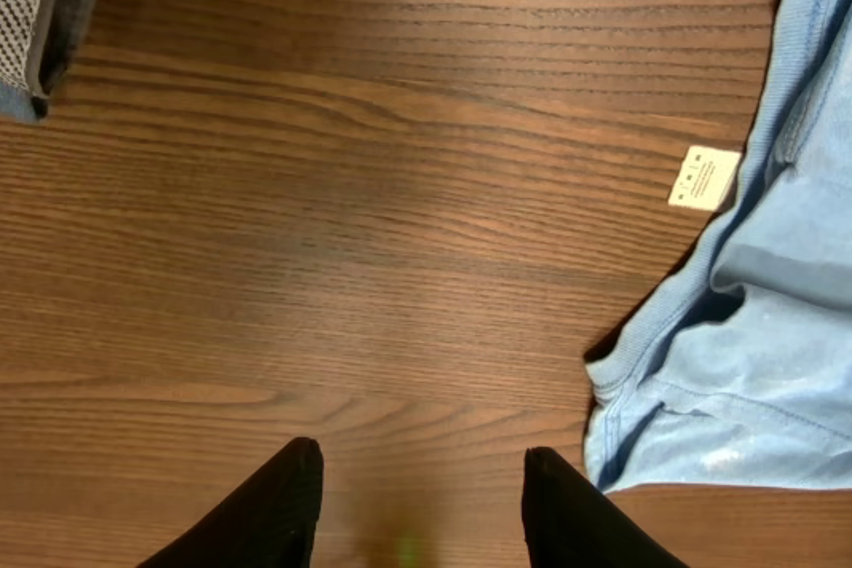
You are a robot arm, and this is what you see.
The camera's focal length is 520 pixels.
Along the approach axis only, how far from the fingertips to the blue fabric at pixel (x=763, y=378)? (in inches) Reply in plain English.
6.0 inches more.
Along the approach axis only, how far from the fingertips to the small white tag? (in inches) Reply in plain English.
5.8 inches more.
My hand camera: how far up or down to the small white tag from my aim? (in inches) Reply in plain English.
0.5 inches up in the wrist view.
To get my fingers lined up with the small white tag, which way and how far do I move sideways? (in inches) Reply in plain English.
About 4.7 inches right, I think.
left or right of the gripper, the blue fabric at pixel (x=763, y=378)? Reply in plain English.
My answer: right.
